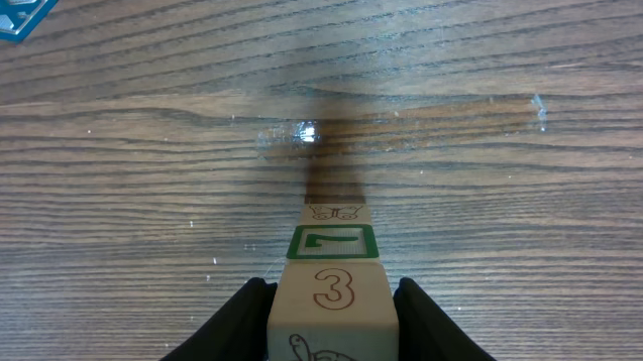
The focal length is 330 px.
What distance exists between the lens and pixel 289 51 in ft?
0.472

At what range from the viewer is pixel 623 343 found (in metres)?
0.170

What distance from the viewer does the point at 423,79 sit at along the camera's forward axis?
5.66 inches

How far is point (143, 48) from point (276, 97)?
0.063 metres

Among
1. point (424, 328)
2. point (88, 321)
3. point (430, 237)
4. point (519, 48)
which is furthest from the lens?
point (88, 321)

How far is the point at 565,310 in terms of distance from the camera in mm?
167

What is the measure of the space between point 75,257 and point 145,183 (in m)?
0.061

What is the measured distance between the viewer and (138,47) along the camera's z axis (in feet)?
0.479

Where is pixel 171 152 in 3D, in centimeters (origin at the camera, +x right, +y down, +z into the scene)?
(-7.2, -1.3, 15.7)

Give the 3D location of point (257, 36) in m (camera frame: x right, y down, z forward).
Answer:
(-0.028, -0.063, 0.143)

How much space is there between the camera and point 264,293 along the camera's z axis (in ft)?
0.266

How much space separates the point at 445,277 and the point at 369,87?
102 millimetres

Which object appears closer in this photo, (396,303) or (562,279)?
(396,303)

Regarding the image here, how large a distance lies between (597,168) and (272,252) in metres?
0.159

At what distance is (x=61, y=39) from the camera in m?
0.147

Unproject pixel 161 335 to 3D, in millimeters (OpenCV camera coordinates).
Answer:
(-90, 87, 182)

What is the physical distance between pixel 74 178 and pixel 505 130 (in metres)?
0.208

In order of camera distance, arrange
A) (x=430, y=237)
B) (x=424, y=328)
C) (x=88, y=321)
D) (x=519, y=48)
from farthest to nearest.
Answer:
(x=88, y=321) > (x=430, y=237) > (x=519, y=48) > (x=424, y=328)

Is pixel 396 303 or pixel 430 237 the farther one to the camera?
pixel 430 237

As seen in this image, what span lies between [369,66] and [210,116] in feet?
0.249

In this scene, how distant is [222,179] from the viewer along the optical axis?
0.159 meters

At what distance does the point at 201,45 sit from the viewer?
14.5 cm
